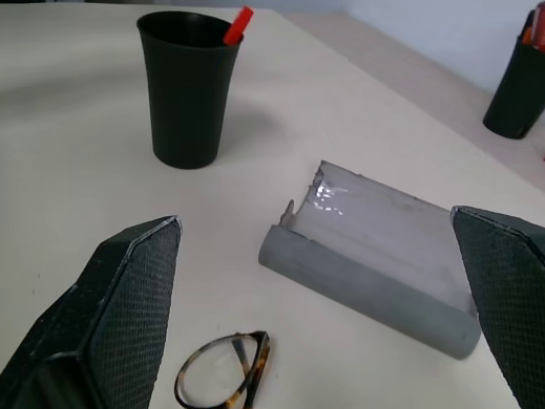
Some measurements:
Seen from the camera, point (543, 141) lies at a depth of 57 cm.
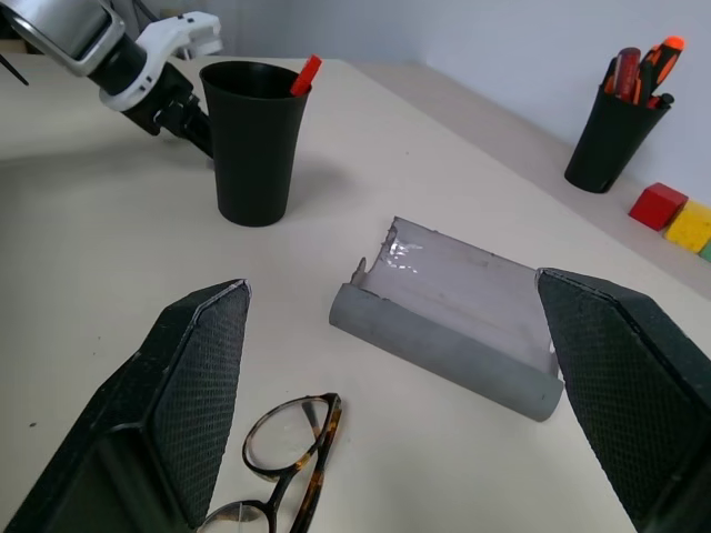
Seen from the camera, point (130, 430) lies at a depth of 6 cm.
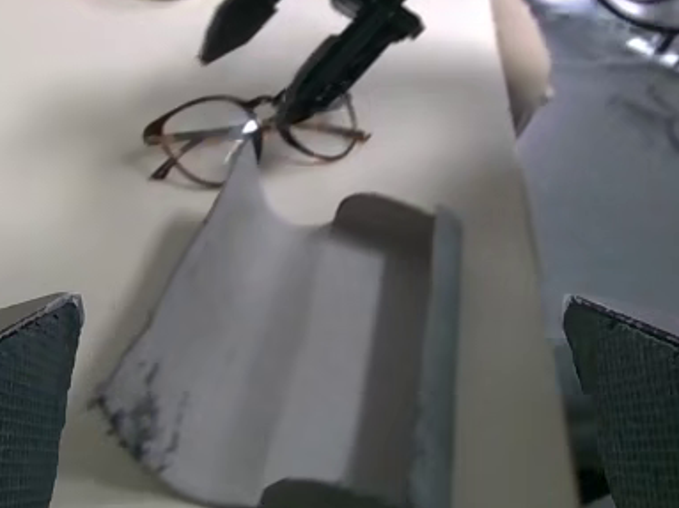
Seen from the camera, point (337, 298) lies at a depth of 30 cm.
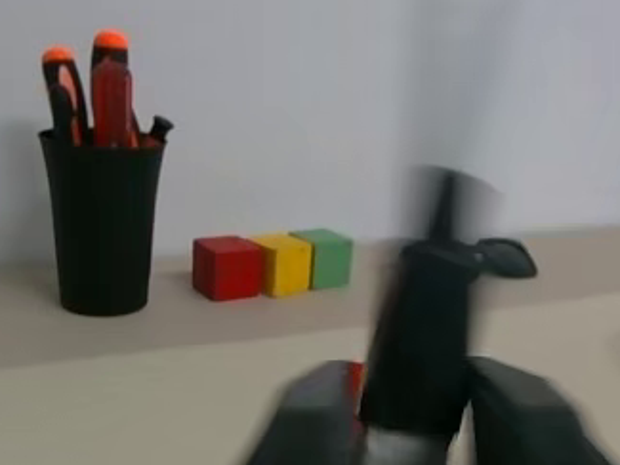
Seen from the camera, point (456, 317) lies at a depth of 9 cm.
